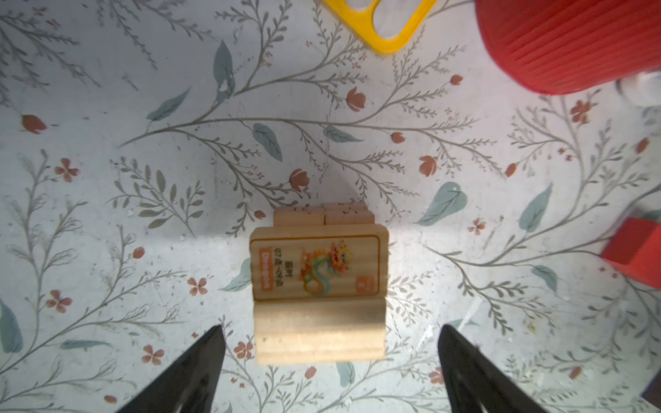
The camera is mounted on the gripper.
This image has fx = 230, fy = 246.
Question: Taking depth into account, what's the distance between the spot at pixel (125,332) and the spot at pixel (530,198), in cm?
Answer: My estimate is 26.8 centimetres.

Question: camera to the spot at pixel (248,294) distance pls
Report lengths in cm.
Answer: 14.7 centimetres or so.

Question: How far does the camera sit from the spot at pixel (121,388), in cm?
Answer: Roughly 15.3 centimetres from the viewpoint.

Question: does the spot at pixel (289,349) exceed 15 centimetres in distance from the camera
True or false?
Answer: false

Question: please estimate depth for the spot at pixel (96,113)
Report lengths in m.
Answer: The depth is 0.126 metres.

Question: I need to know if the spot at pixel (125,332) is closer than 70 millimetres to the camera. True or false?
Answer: false

